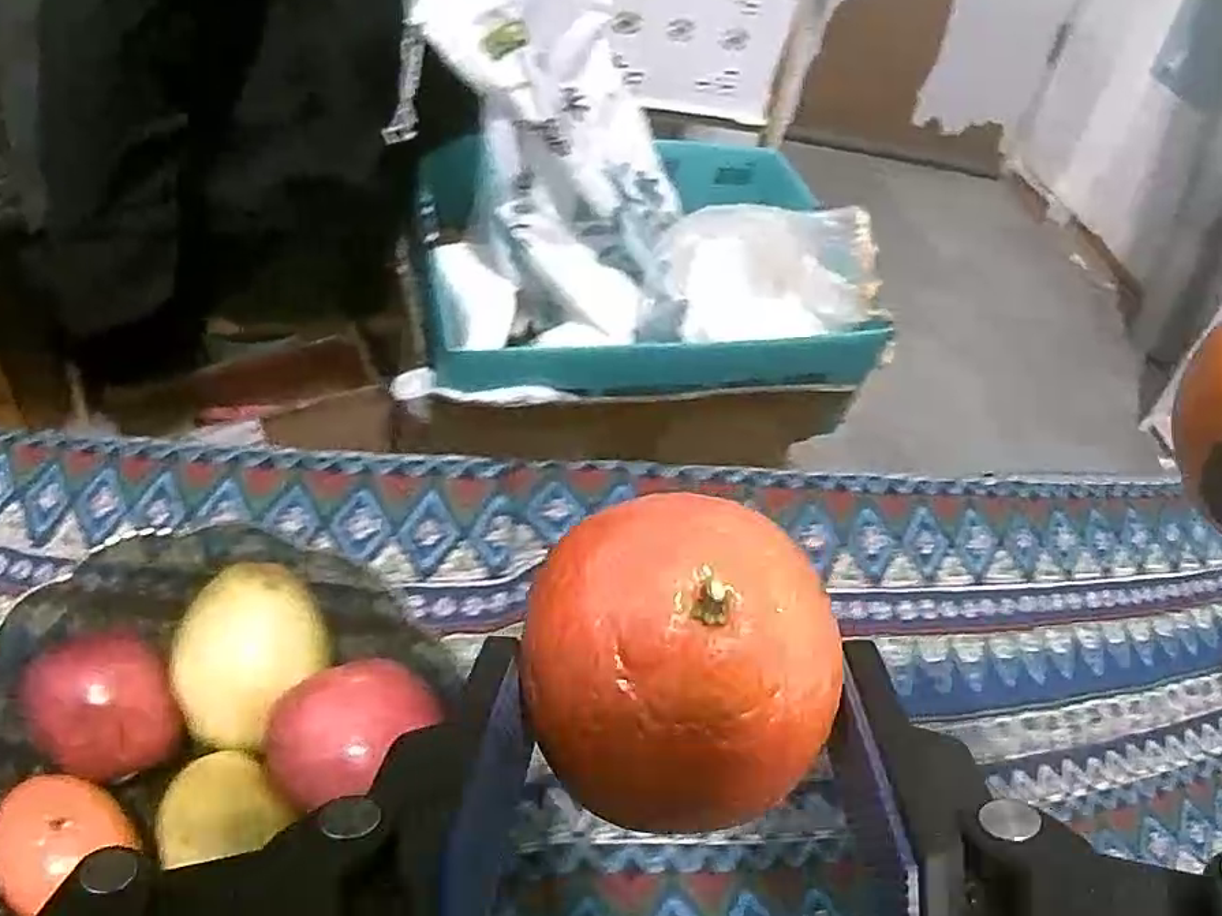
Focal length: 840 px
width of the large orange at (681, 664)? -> Roughly 1.6 in.
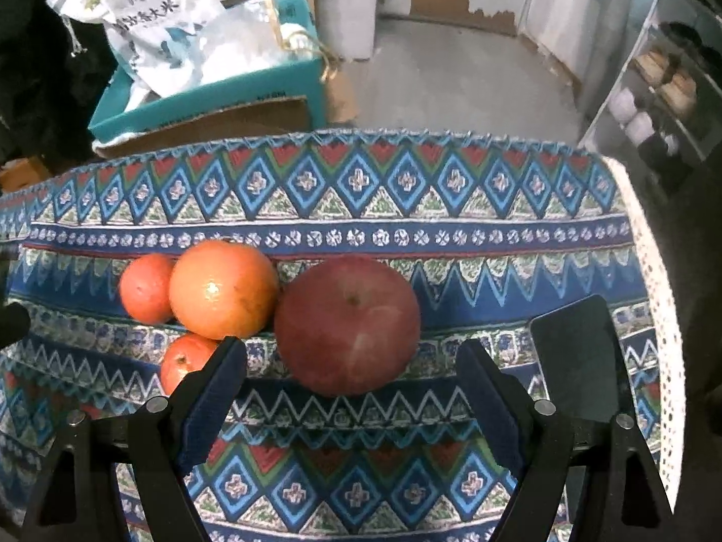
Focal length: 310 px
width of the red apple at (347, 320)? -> Roughly 2.7 in.
